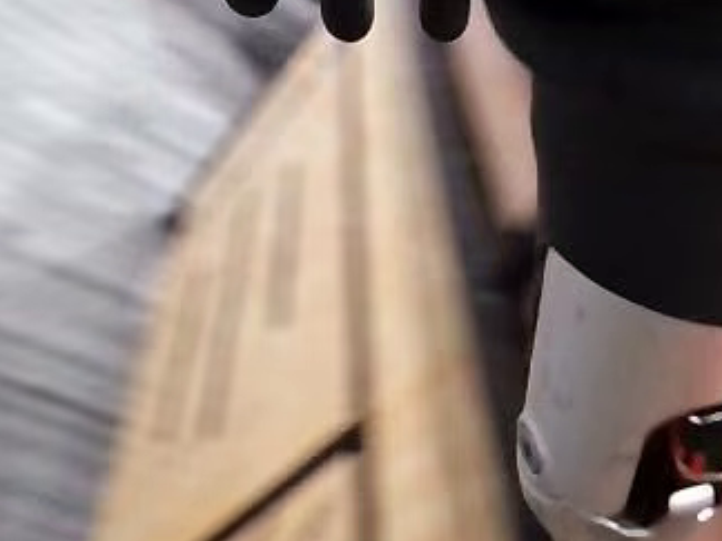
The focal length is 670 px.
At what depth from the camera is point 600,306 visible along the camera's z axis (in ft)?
0.216

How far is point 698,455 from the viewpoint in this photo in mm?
73

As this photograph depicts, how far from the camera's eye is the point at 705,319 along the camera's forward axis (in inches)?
2.39

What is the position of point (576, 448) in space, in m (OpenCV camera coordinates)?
(0.025, 0.020, 0.079)

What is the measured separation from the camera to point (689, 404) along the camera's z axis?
6.8cm

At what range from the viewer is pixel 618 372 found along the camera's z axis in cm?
6.9

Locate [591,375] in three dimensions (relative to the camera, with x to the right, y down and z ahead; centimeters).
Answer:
(2.5, 1.1, 7.2)

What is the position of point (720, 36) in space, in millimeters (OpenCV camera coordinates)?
(26, -17, 44)

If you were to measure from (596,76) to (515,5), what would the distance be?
1.0 cm

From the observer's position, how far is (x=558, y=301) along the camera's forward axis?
7.1 cm

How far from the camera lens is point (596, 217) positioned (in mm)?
60

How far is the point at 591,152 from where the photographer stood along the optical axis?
5.6 centimetres

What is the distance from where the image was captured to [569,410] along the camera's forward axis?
7.7 cm
